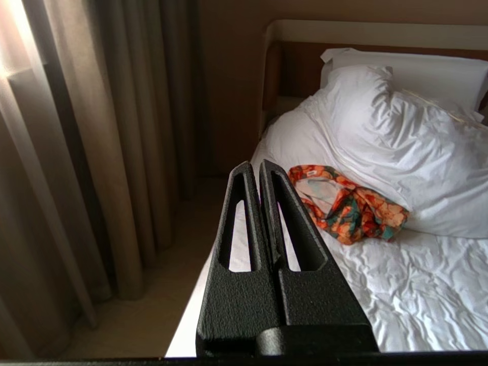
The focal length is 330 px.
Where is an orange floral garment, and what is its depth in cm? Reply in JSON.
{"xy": [352, 212], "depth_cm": 105.8}
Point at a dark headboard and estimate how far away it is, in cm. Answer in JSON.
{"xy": [294, 61], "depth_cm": 173.9}
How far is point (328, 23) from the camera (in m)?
1.64
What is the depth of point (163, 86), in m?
1.45
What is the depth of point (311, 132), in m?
1.34
